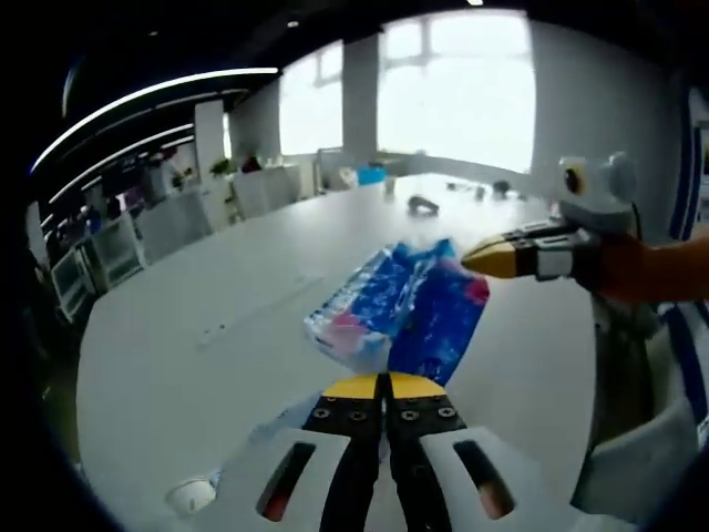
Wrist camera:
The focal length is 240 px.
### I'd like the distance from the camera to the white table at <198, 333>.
Roughly 13.5 in.

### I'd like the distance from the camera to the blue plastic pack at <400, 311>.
Roughly 5.9 in.

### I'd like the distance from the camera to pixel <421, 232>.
Roughly 28.1 in.

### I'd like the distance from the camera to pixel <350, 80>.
Roughly 88.3 in.

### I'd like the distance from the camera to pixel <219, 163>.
Roughly 98.2 in.

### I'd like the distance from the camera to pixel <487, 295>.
Roughly 6.8 in.

